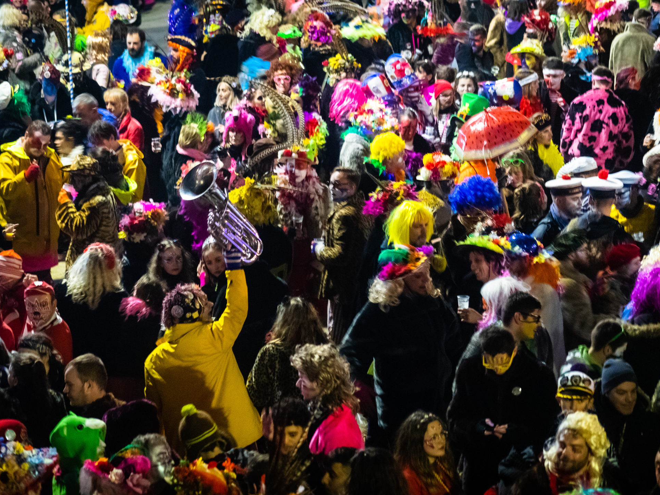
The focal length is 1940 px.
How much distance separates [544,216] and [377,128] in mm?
2528

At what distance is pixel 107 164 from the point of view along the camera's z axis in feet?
46.2

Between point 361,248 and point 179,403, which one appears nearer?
point 179,403

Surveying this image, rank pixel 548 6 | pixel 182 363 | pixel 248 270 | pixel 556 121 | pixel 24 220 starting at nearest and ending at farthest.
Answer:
pixel 182 363
pixel 248 270
pixel 24 220
pixel 556 121
pixel 548 6

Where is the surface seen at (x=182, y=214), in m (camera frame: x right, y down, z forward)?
(-1.05, -0.24, 13.74)

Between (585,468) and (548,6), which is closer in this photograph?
(585,468)

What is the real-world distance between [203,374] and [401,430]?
5.09 ft

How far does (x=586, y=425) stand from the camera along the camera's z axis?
8246 mm

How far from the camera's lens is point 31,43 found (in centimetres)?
2190

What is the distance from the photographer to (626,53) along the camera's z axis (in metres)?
19.5

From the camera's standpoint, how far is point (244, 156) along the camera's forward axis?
601 inches

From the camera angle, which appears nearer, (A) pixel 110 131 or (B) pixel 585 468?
(B) pixel 585 468

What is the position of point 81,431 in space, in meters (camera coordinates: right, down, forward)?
(-1.14, 0.84, 8.90)

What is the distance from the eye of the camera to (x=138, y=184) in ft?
52.1

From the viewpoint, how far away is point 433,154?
14457 mm

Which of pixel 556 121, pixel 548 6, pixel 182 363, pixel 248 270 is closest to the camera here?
pixel 182 363

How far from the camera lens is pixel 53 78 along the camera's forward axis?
18.4m

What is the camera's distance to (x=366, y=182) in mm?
14310

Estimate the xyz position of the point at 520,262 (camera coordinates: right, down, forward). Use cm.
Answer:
(104, 8, 1056)

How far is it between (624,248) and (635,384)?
2.42 metres

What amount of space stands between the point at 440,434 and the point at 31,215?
6.41 metres

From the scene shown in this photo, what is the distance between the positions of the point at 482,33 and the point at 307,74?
309 cm

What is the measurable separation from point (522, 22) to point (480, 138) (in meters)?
8.78
